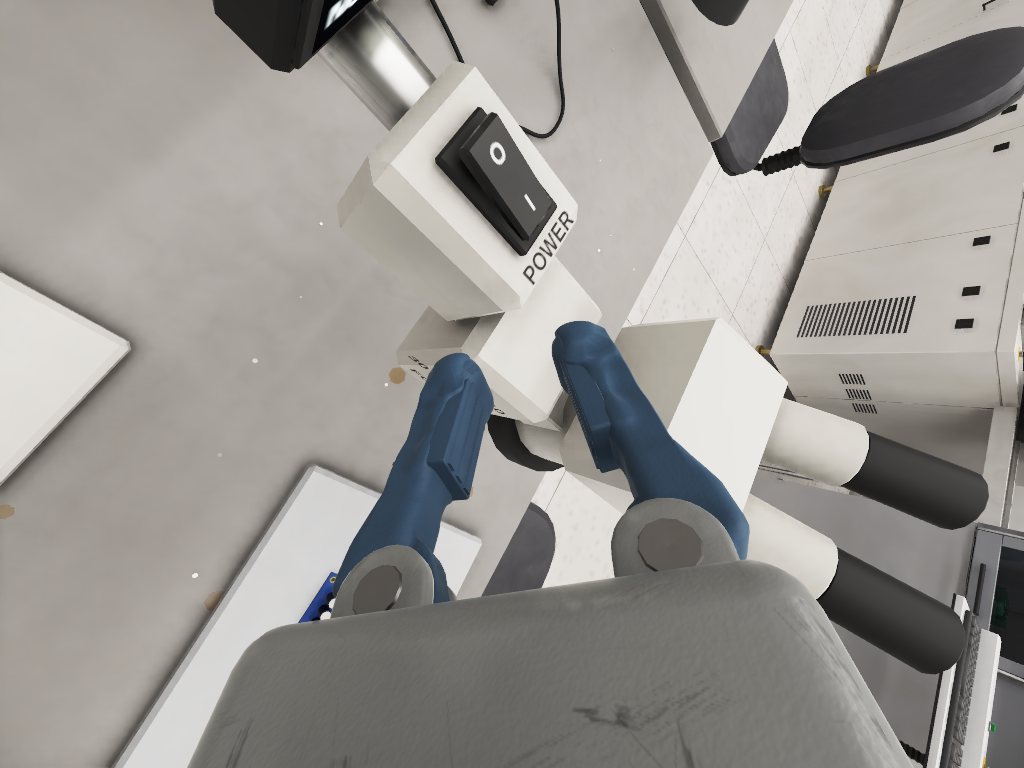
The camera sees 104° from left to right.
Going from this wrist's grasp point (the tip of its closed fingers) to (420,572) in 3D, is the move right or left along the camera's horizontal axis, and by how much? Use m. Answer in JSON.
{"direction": "left", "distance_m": 0.019}

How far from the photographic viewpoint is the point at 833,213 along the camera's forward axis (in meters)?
2.46

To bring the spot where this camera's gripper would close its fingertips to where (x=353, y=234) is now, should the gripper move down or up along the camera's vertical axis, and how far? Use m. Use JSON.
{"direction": "up", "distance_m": 0.055}

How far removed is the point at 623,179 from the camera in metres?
0.55

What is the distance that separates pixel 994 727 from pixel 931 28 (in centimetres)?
420.4

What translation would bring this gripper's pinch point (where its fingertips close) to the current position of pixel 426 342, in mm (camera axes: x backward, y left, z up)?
(-89, 48, 18)

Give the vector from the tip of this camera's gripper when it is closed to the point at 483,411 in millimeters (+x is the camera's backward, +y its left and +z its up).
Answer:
(4, 11, -13)

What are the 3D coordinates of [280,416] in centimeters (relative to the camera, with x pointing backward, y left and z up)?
(-33.1, 19.2, -2.7)

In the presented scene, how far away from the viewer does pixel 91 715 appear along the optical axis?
0.28 metres

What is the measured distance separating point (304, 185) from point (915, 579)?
7.500ft

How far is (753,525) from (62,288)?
1.411 feet

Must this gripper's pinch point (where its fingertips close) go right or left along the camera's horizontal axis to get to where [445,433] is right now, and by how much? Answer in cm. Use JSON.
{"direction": "left", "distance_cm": 1.9}

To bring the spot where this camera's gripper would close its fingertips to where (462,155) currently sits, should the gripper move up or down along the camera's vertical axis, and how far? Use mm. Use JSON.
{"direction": "up", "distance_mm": 64}

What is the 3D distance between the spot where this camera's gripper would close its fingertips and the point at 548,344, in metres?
0.07

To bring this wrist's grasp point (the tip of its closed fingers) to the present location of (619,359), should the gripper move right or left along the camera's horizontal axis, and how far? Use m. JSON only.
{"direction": "right", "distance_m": 0.024}

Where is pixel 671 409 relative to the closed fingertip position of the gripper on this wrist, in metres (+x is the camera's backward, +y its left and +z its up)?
(-0.049, -0.066, -0.016)

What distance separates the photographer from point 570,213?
15.7 cm

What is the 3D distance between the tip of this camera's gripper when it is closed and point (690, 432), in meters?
0.09

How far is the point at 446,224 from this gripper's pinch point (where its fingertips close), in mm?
53

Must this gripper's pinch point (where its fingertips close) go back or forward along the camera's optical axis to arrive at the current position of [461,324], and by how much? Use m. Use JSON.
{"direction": "forward", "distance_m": 0.067}
